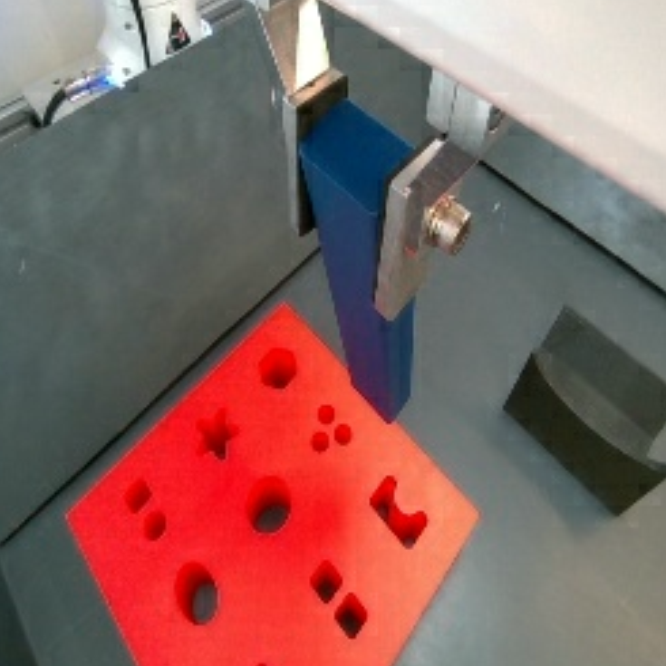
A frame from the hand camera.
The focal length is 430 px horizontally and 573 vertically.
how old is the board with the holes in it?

Can't tell from a photo.

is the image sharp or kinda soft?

A bit soft and low-res.

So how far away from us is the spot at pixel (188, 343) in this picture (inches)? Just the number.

17.0

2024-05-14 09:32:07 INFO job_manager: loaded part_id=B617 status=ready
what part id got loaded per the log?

B617

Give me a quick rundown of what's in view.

A gripper is holding a long blue block upright over a grey work surface. Below it is a red board with variously shaped holes, and a dark block with a curved cutout sits to the right. Part of a white machine shows at the top left, behind a grey panel.

